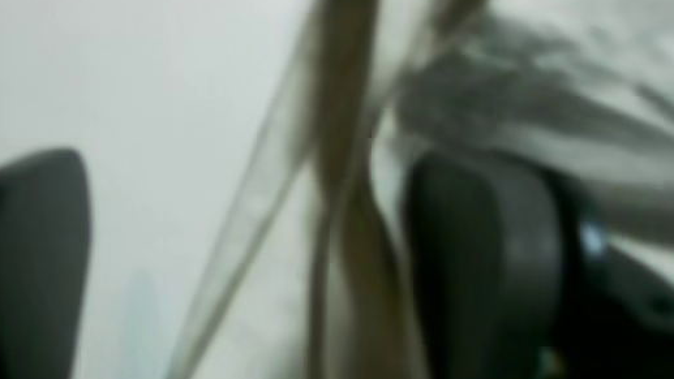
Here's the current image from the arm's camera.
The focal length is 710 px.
Q: Give me the depth of the spot at pixel (261, 110). (in inches) Tell me briefly.
A: 5.4 inches, roughly.
Q: How far apart are the spot at pixel (236, 128) and the spot at pixel (196, 171) in real space, point to point, in inches? Tell me briefly.
A: Roughly 0.5 inches in a straight line.
Q: What distance is the spot at pixel (35, 25) from the camera at, in inches? Tell me briefly.
A: 5.3 inches from the camera.
Q: From this vantage point, how far off is the spot at pixel (267, 321), in inches? Tell me briefly.
A: Estimated at 5.1 inches.
